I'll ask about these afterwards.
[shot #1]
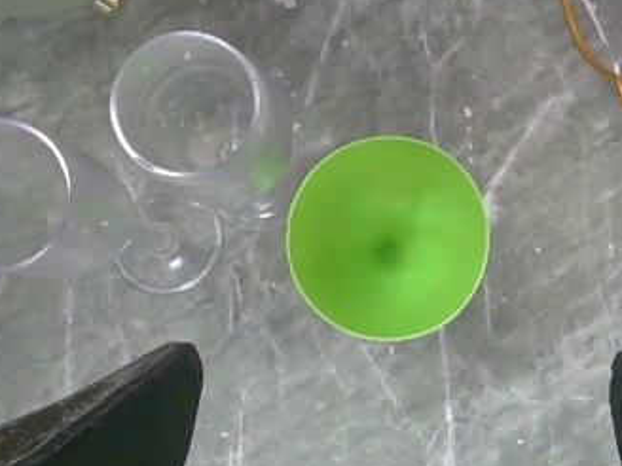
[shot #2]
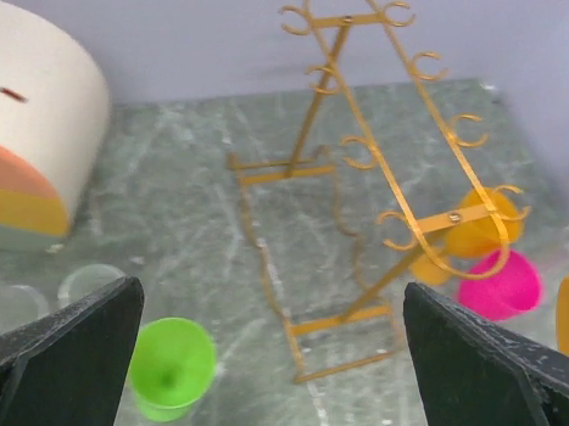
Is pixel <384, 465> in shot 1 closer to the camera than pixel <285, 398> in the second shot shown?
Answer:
Yes
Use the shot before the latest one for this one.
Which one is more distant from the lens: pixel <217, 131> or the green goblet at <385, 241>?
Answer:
green goblet at <385, 241>
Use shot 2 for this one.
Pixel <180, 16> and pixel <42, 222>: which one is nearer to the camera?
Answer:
pixel <42, 222>
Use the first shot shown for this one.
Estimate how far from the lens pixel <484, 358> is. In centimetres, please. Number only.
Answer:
45.3
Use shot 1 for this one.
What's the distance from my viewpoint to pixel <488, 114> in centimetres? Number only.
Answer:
46.7
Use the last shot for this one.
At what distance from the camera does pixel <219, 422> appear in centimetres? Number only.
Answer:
57.4
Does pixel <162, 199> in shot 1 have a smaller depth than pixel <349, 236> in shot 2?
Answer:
Yes
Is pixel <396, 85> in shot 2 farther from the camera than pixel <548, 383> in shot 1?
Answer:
Yes
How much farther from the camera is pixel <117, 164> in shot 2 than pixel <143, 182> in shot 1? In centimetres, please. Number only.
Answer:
22.8
